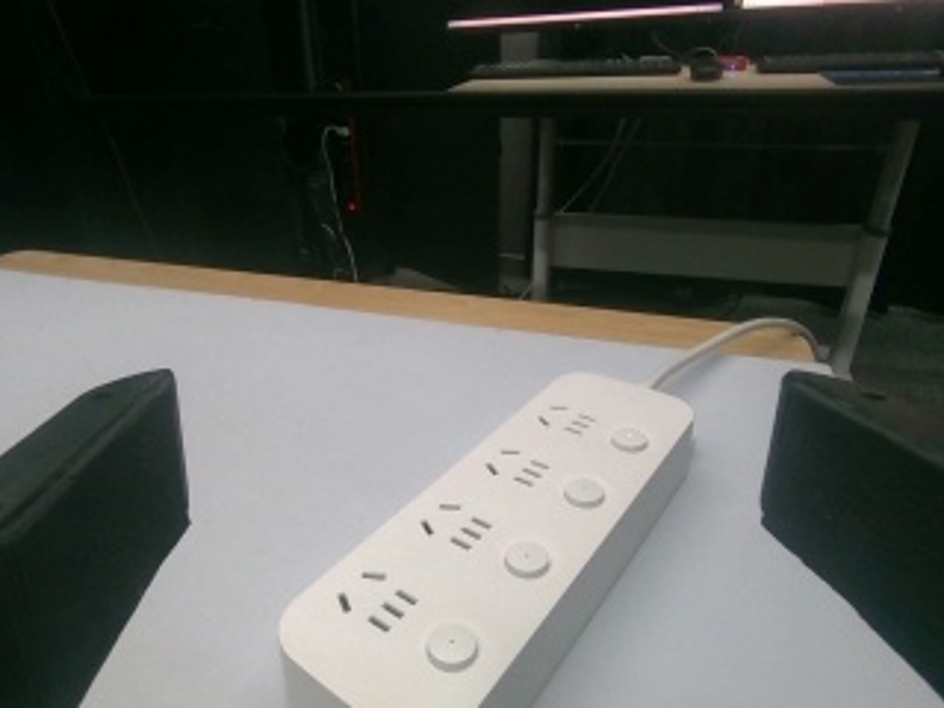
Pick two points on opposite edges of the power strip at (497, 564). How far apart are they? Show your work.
Actual span ≈ 7.3 cm
Edges: (431, 486), (568, 649)
Span in pixels = sqrt((568 - 431)^2 + (649 - 486)^2) = 213 px
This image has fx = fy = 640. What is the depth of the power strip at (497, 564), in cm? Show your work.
Distance = focal length * actual span / span in pixels = 640 * 7.3 / 213 = 21.9 cm
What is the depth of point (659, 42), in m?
1.608
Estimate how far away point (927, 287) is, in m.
1.884
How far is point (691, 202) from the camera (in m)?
1.972
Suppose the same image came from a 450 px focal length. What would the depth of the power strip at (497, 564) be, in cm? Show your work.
Distance = focal length * actual span / span in pixels = 450 * 7.3 / 213 = 15.4 cm
